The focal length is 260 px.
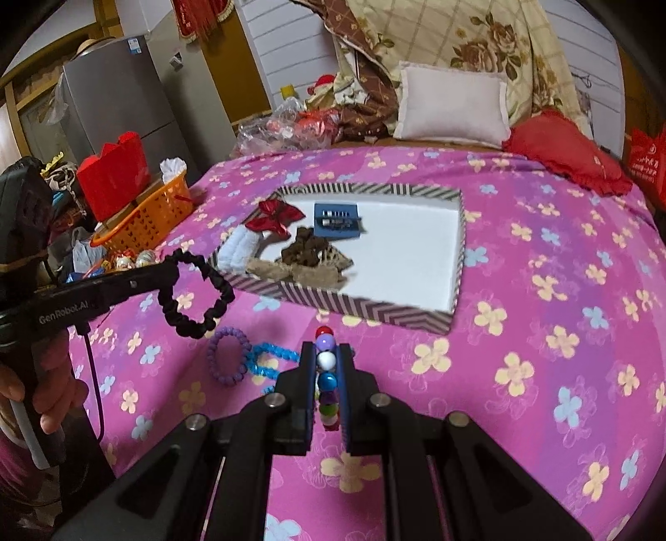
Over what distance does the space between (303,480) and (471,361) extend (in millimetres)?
175

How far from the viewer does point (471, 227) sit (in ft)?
1.004

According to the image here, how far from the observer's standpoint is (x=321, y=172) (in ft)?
1.844

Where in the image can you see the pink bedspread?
(540, 375)

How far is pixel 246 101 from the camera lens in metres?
1.097

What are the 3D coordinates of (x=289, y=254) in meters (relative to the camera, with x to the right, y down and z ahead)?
(-0.040, -0.038, 0.312)

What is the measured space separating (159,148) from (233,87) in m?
0.536

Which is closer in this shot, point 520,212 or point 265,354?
point 265,354

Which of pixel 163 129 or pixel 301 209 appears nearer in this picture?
pixel 301 209

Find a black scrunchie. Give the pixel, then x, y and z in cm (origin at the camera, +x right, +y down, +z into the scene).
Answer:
(195, 291), at (-19.6, 1.1, 36.5)

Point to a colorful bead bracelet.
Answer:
(326, 375)

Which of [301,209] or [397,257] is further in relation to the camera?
[301,209]

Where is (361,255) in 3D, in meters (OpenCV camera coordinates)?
(0.052, -0.037, 0.321)

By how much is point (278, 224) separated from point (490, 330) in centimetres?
31.3

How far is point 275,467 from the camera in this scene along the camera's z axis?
0.170 m

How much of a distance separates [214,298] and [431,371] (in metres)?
0.293

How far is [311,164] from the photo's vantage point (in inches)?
24.75

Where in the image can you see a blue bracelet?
(271, 360)

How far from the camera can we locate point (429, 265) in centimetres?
27.9

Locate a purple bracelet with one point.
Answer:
[229,353]

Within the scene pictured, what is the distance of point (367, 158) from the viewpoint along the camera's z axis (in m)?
0.564

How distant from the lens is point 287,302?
0.980 ft
